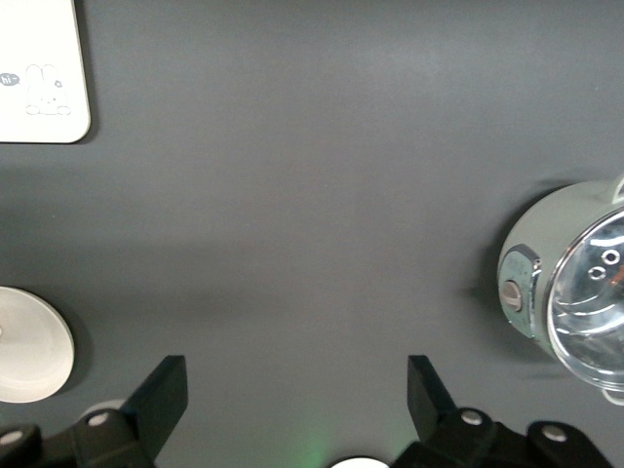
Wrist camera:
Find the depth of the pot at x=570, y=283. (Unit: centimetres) 44.0
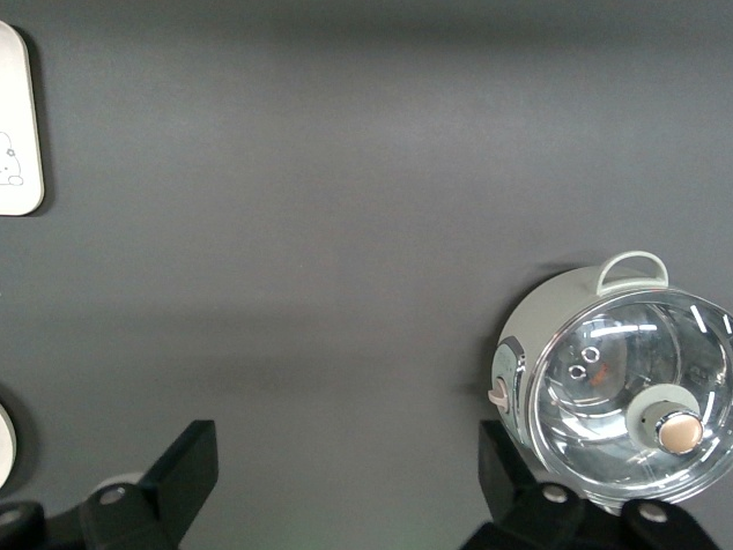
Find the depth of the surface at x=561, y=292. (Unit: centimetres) 48.8
